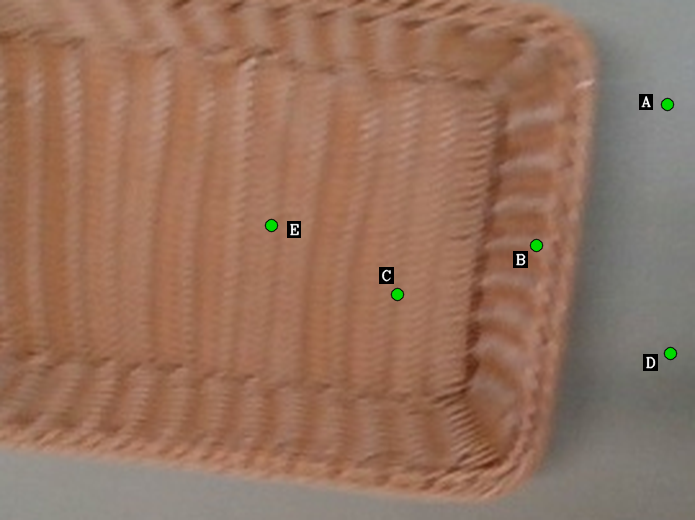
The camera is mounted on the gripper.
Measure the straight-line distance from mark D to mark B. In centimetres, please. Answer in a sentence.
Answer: In the real scene, mark D and mark B are separated by 11.6 centimeters, point to point.
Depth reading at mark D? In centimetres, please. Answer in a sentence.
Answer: In this image, the depth of mark D is roughly 54.6 centimeters.
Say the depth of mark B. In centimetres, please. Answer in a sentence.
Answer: Looking through the camera, mark B is about 49.4 centimeters away.
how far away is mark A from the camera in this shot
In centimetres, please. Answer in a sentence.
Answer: Seen from the camera, mark A lies at a depth of 53.0 centimeters.
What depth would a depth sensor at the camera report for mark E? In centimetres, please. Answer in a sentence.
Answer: From the viewpoint of this photo, mark E is 54.6 centimeters away.
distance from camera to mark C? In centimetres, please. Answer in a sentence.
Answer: The scene depth at mark C is 54.7 centimeters.
